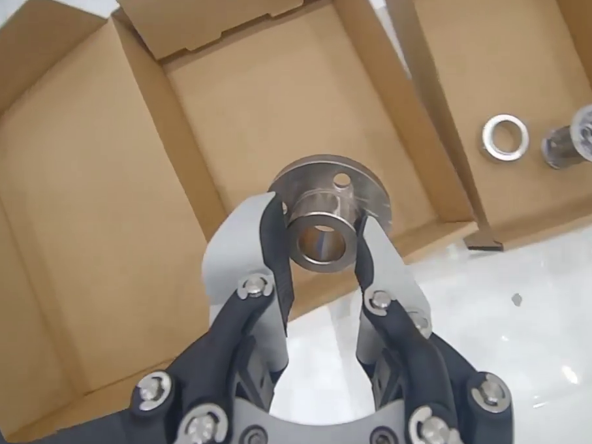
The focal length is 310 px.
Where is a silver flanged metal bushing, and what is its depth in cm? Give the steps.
Pixel: (326, 194)
Edge pixels: (317, 155), (351, 264)
Span in pixels = sqrt((351 - 317)^2 + (264 - 155)^2) = 114 px
Actual span: about 5.0 cm
Distance from the camera = focal length * actual span / span in pixels = 310 * 5.0 / 114 = 13.6 cm
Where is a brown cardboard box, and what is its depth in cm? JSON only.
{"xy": [79, 170], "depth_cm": 28.6}
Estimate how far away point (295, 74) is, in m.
0.326
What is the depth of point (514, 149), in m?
0.319
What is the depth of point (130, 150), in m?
0.270
